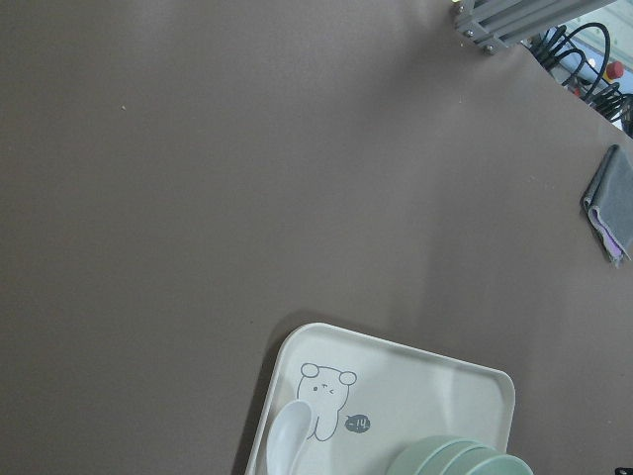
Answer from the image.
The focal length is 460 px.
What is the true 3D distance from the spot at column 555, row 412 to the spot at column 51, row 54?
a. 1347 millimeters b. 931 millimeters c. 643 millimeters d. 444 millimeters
c.
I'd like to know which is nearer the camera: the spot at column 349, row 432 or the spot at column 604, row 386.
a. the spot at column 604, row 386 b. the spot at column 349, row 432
b.
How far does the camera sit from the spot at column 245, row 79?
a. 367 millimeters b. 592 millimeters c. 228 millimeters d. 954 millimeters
a.
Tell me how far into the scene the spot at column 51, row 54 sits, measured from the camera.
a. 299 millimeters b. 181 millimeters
a.
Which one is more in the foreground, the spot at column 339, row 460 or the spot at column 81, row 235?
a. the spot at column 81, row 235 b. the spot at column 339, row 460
a.
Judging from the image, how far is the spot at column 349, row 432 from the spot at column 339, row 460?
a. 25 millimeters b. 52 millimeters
a.
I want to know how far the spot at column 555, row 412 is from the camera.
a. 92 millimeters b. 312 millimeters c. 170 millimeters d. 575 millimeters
d.
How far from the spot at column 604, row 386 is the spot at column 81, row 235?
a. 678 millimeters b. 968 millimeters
a.
